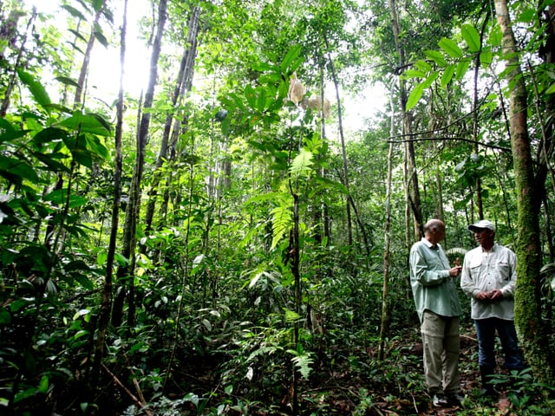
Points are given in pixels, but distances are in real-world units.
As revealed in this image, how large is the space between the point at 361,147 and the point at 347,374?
9438mm

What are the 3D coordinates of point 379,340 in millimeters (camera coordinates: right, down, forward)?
(1255, 1628, 3732)

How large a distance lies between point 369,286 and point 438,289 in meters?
2.11

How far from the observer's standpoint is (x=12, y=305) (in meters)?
1.49

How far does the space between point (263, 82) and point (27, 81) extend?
138 cm

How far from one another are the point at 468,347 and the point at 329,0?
790 centimetres

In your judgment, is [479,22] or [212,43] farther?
[479,22]

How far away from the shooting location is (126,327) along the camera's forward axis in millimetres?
2494

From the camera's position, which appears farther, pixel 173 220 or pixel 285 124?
pixel 173 220

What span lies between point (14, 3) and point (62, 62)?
2.08 metres

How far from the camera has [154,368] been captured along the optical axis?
2.56 meters

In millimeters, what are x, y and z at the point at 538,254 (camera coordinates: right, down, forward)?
(1808, 322, 2104)

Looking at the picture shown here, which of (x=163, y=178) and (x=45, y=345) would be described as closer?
(x=45, y=345)

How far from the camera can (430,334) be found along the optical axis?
3174mm

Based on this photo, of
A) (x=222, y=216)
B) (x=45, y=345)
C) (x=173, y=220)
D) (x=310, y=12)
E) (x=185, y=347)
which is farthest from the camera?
(x=310, y=12)

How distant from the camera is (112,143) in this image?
4.97m

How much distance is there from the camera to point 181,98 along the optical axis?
454 cm

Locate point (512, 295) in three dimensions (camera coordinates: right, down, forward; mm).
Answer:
(2379, 881, 3062)

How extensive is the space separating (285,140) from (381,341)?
2694mm

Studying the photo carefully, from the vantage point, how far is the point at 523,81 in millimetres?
2221

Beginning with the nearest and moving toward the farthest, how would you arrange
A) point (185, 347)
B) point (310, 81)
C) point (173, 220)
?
point (185, 347), point (173, 220), point (310, 81)

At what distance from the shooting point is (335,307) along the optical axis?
4.77 meters

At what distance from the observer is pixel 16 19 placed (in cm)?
467
